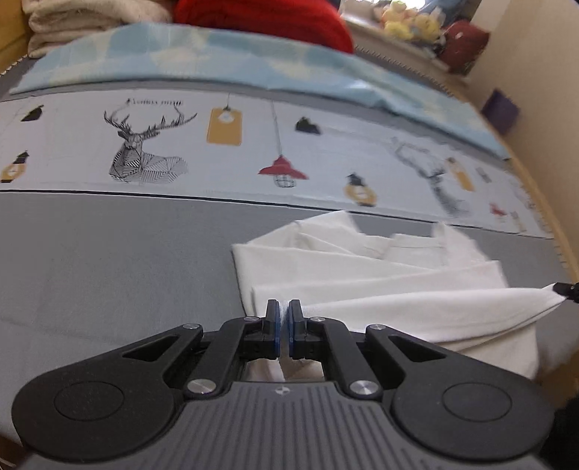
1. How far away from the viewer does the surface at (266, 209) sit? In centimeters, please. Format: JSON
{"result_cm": 39.8}
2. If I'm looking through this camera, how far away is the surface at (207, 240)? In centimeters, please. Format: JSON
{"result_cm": 34.5}
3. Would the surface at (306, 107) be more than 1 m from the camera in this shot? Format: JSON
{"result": false}
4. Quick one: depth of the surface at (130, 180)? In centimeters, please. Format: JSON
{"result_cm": 36.0}
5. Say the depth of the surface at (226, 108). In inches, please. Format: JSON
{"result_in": 20.4}
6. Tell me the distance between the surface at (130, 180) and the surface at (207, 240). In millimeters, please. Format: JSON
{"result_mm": 160}
